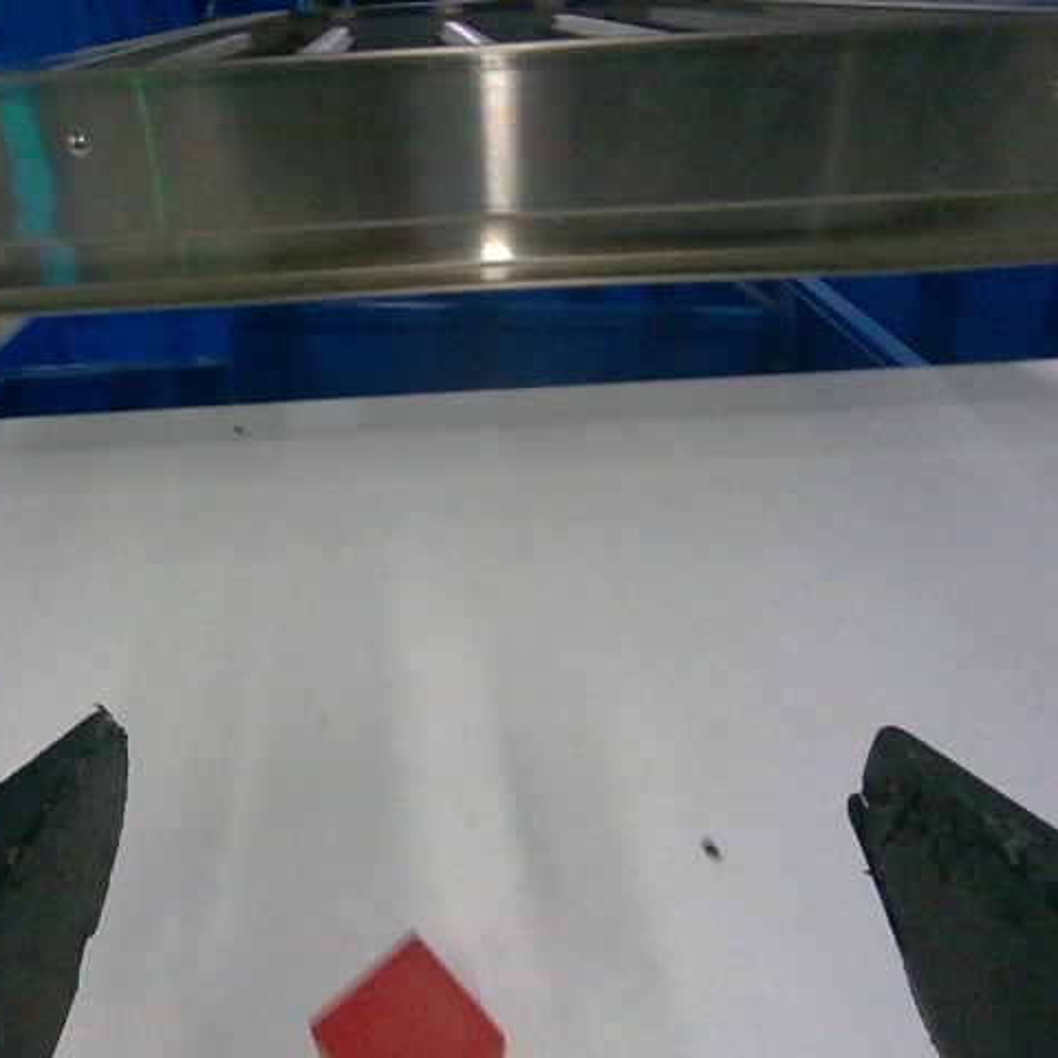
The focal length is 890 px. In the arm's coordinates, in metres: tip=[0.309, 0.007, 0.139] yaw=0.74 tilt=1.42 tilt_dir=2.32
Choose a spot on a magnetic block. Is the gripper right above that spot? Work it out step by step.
Magnetic block: pixel (408, 1006)
Going straight down, the gripper lands: below the image
Error right in the image ≈ -0.017 m
Error up in the image ≈ 0.030 m
Image right, in the arm's axes = (cos(yaw), sin(yaw)) = (cos(0.74), sin(0.74)) = (0.738, 0.674)
Image up, in the arm's axes = (-sin(yaw), cos(yaw)) = (-0.674, 0.738)
Move = error right × image right + error up × image up = -0.017 × (0.738, 0.674) + 0.030 × (-0.674, 0.738) = (-0.033, 0.011) m
Goal = tip + move = (0.309, 0.007) + (-0.033, 0.011) = (0.276, 0.018) m
Length of the move = √((-0.033)² + 0.011²) = 0.035 m
Lined up (within 0.02 m)? 0.035 ≥ 0.02, so no
